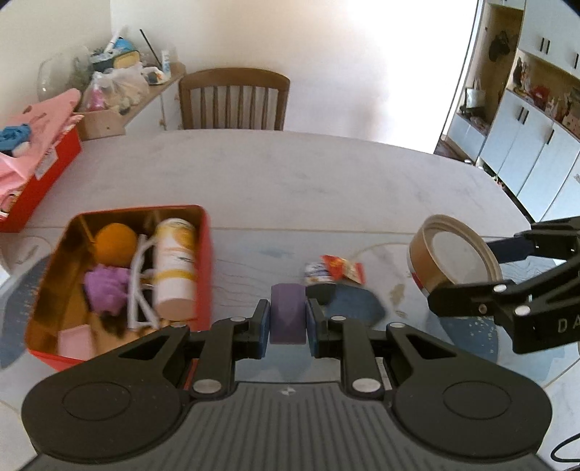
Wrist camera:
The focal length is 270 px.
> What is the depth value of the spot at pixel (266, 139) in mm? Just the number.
531
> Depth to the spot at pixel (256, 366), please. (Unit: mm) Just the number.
233
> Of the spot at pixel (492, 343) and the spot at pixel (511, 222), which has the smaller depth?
spot at pixel (492, 343)
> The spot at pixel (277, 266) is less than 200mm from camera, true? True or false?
false
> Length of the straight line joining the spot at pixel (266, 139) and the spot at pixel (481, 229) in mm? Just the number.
461
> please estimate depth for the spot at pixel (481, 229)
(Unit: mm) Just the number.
407
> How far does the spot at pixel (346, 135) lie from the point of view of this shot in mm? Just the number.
1230
